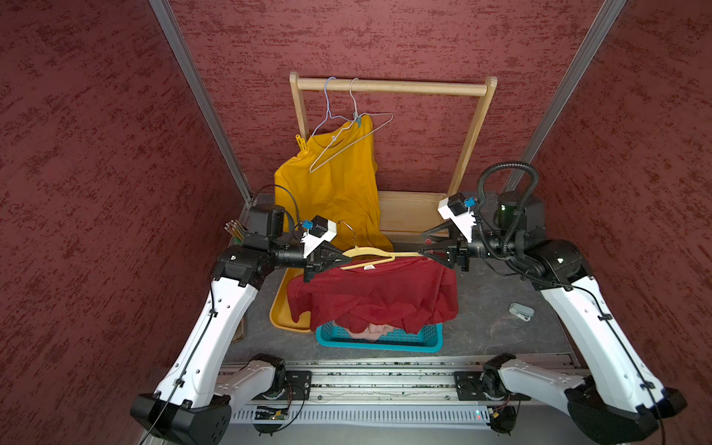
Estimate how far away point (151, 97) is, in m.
0.704
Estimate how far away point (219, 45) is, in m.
0.795
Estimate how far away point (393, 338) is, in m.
0.838
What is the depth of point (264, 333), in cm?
84.9
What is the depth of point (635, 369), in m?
0.376
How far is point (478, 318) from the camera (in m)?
0.887
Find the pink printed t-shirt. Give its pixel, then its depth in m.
(373, 332), 0.808 m
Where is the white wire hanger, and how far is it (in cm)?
(368, 134), 91.4 cm
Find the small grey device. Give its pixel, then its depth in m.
(517, 310), 0.878 m
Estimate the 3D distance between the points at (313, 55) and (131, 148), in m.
0.544
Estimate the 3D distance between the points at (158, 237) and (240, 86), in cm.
53.7
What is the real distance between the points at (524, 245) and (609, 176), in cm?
51.9
